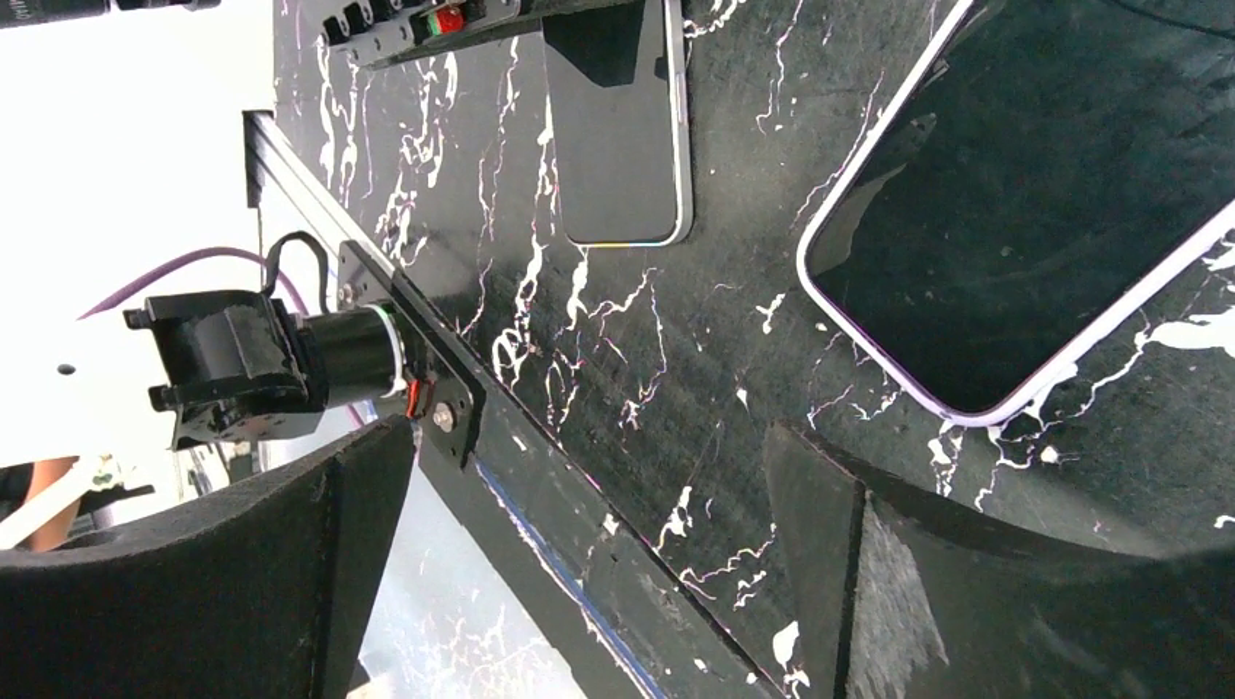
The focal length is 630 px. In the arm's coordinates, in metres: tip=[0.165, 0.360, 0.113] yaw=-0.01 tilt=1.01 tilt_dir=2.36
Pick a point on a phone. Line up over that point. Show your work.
Phone: at (1031, 197)
Spot straight below the gripper: (807, 362)
Error right in the picture: about 0.062 m
Error up in the picture: about 0.055 m
Picture right, in the arm's axes = (cos(yaw), sin(yaw)) = (cos(-0.01), sin(-0.01)) = (1.000, -0.010)
Picture up, in the arm's axes = (-sin(yaw), cos(yaw)) = (0.010, 1.000)
Move = error right * picture right + error up * picture up = 0.062 * (1.000, -0.010) + 0.055 * (0.010, 1.000) = (0.063, 0.054) m
Goal = tip + move = (0.165, 0.360) + (0.063, 0.054) = (0.228, 0.414) m
Distance to move = sqrt(0.063^2 + 0.054^2) = 0.083 m
Lined up before moving (within 0.02 m)? 0.083 >= 0.02, so no
